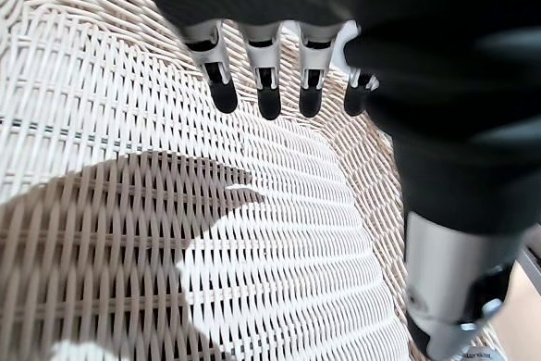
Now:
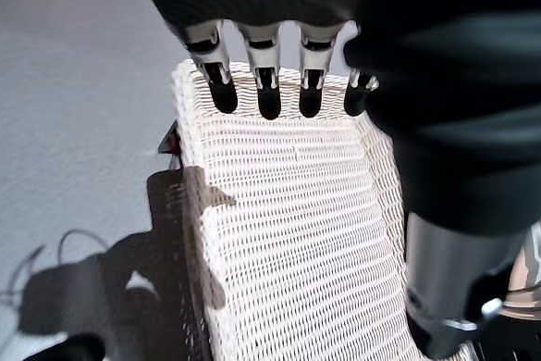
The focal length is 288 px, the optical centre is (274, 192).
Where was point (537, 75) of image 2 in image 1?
on the gripper
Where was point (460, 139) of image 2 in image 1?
on the gripper
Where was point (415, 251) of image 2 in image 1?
on the gripper
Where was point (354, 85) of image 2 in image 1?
on the gripper
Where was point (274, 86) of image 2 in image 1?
on the gripper
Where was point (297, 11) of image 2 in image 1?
on the gripper
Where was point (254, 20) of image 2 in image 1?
on the gripper
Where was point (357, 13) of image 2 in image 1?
on the gripper
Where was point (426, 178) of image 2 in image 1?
on the gripper
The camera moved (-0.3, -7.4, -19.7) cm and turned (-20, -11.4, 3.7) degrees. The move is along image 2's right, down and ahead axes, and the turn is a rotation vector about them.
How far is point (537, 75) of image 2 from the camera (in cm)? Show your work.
In image 1: it moves with the camera, so can't triangulate
Estimated depth: about 4.3 cm
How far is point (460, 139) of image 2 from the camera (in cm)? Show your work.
In image 1: it moves with the camera, so can't triangulate
Estimated depth: about 5.1 cm
